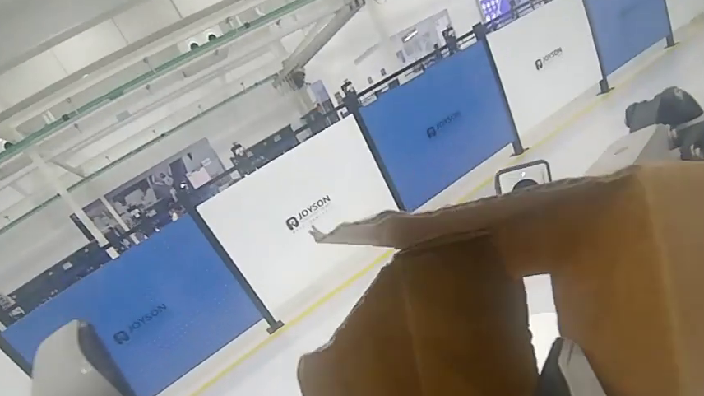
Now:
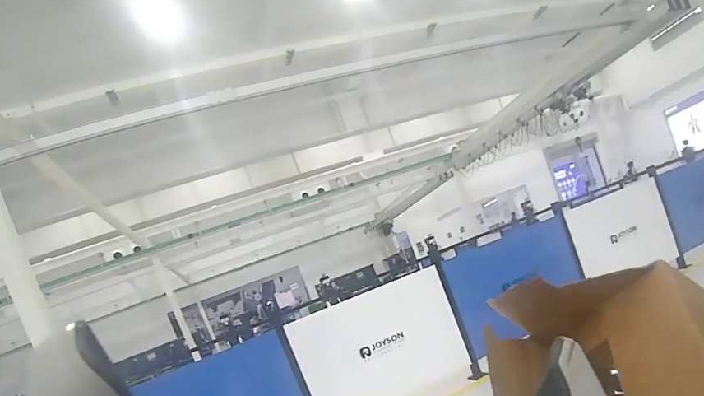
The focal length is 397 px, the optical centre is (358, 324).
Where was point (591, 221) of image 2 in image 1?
[516, 45]
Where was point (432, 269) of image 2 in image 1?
[350, 119]
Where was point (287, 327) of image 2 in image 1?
[201, 207]
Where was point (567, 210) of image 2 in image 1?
[490, 34]
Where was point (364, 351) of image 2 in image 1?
[291, 222]
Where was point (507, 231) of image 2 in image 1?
[429, 65]
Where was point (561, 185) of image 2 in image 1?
[485, 7]
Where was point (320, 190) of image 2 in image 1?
[211, 37]
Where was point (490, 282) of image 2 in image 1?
[415, 127]
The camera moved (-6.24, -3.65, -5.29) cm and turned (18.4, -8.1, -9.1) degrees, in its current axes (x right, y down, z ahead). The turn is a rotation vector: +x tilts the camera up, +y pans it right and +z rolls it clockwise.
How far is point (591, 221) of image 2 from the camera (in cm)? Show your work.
Match in image 1: (516, 45)
Lens distortion: too large to triangulate
Estimated depth ≈ 370.4 cm
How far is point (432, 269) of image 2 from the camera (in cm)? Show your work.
Match in image 1: (350, 119)
Lens distortion: small
Without the rotation = (350, 119) rotated by (-18.4, 8.1, 9.1) degrees = (425, 265)
Shift in x = 425 - 432 = -7 px, too small to triangulate
Estimated depth ≈ 340.9 cm
